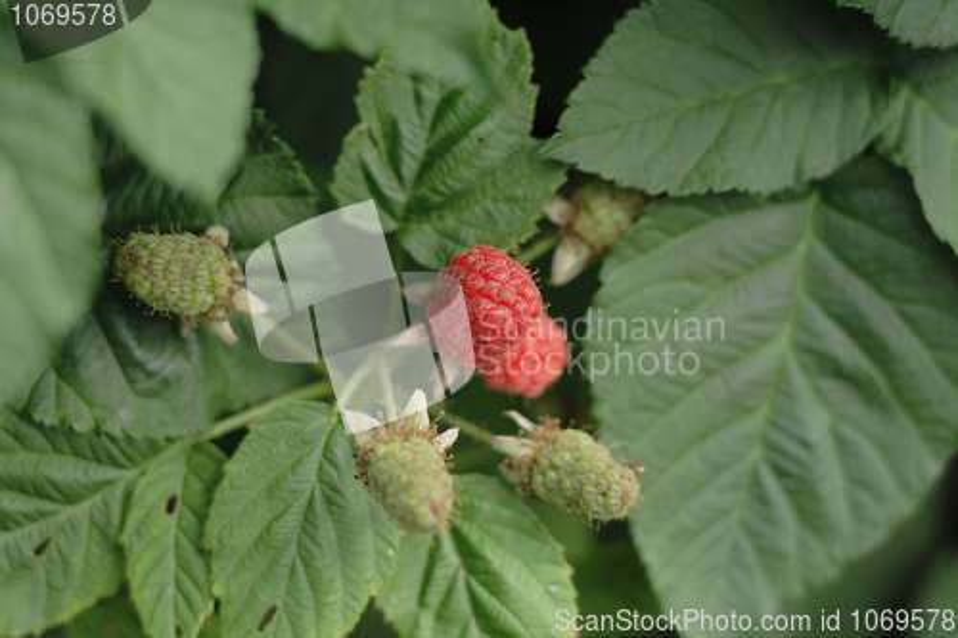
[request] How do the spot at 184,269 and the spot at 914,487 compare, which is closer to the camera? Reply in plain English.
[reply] The spot at 184,269 is nearer the lens.
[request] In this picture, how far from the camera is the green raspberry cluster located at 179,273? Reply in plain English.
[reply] 149 millimeters.
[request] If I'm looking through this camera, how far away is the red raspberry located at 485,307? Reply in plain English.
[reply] Depth: 152 millimeters.
